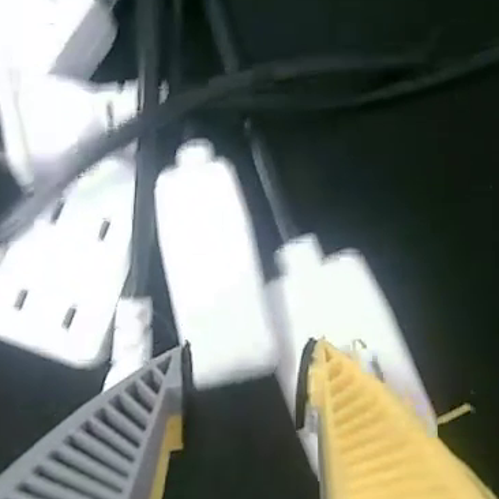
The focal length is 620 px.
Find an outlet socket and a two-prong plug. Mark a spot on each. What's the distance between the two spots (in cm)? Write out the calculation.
Outlet socket: at (63, 278), depth: about 15.5 cm
Two-prong plug: at (49, 109), depth: about 15.2 cm
Offset across the image: about 4.1 cm
Depth offset = 15.5 - 15.2 = 0.3 cm
Distance = sqrt(offset across the image^2 + depth offset^2) = sqrt(4.1^2 + 0.3^2) = 4.1 cm
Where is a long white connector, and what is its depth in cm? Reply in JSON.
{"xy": [209, 250], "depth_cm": 15.0}
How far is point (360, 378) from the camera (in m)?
0.121
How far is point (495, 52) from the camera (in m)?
0.172
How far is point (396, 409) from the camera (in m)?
0.110
